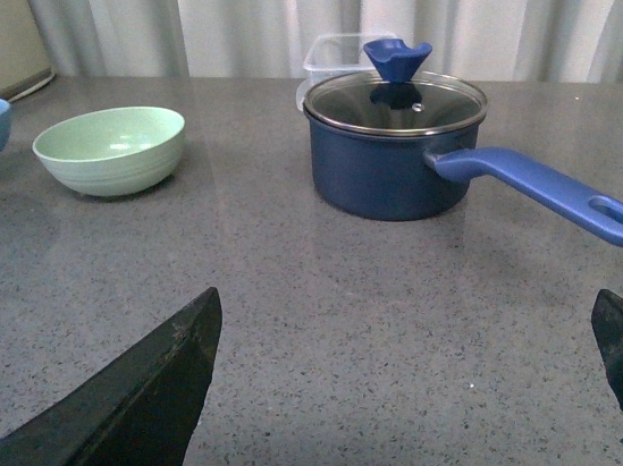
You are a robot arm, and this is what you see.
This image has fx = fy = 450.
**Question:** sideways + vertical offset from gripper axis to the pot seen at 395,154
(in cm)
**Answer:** 1.8 to the right / 8.0 down

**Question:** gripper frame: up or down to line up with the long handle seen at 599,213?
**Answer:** down

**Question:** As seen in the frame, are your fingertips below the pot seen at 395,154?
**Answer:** yes

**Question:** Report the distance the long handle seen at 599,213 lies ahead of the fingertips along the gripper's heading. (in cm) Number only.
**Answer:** 12.7

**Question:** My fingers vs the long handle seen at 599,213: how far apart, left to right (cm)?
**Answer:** 11.8 to the right

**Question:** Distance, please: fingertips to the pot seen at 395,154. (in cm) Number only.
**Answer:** 26.6

